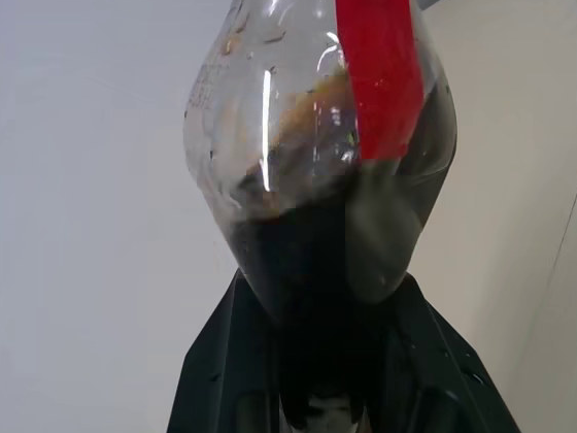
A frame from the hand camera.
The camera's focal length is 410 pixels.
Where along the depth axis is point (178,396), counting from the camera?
Maybe 2.3 in.

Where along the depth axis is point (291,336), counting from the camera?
Maybe 2.6 in.

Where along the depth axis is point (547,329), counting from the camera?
Maybe 8.7 in.

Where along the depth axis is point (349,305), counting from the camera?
Maybe 2.6 in.

